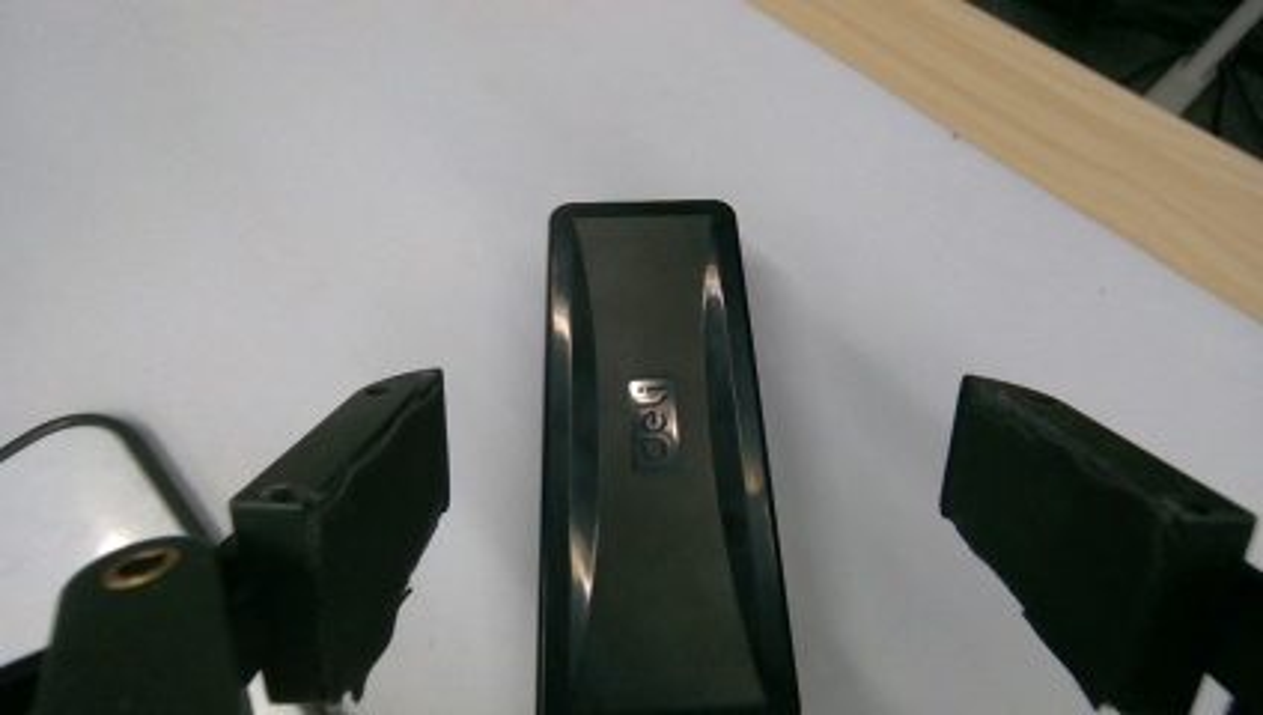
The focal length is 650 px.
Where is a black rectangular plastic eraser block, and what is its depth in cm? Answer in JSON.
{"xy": [665, 618], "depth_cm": 12.3}
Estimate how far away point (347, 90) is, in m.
0.229
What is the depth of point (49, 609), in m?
0.148
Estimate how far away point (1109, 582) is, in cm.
6.8
